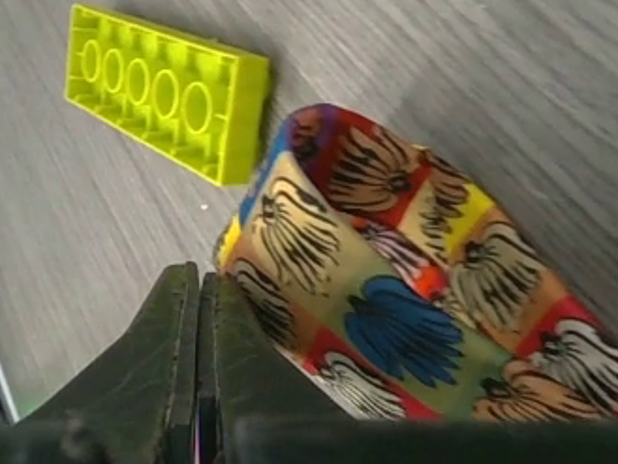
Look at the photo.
Q1. what depth is the point at x=538, y=307 at
(A) 8 cm
(B) 14 cm
(C) 5 cm
(D) 3 cm
A1. (B)

Q2. Estimate the distance between the camera and the point at x=357, y=327.
(A) 13 cm
(B) 7 cm
(C) 3 cm
A2. (A)

Q3. From where this photo was taken, how far away is the point at x=485, y=252?
(A) 25 cm
(B) 15 cm
A3. (B)

Q4. Which is closer to where the photo was taken from, the point at x=414, y=393 or the point at x=166, y=66?
(A) the point at x=166, y=66
(B) the point at x=414, y=393
A4. (B)

Q5. Using depth, how far is the point at x=414, y=393 from the point at x=538, y=307?
(A) 1 cm
(B) 3 cm
A5. (B)

Q6. Estimate depth: the point at x=600, y=361.
(A) 13 cm
(B) 46 cm
(C) 87 cm
(D) 25 cm
A6. (A)

Q7. What's the camera depth reading for the point at x=564, y=200?
(A) 29 cm
(B) 14 cm
A7. (B)

